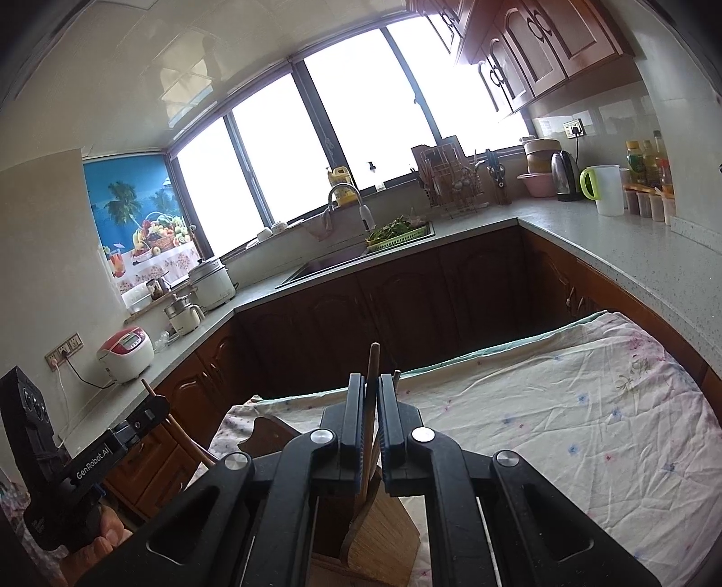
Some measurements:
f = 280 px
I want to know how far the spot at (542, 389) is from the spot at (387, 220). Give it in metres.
It's about 1.387 metres.
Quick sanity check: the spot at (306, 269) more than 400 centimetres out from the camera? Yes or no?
No.
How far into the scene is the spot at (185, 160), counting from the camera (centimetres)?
Approximately 177.5 centimetres.
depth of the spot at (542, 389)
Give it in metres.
The depth is 0.304 metres.
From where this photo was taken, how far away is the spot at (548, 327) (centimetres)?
The depth is 89.6 centimetres.
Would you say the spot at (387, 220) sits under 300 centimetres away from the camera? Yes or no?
Yes.
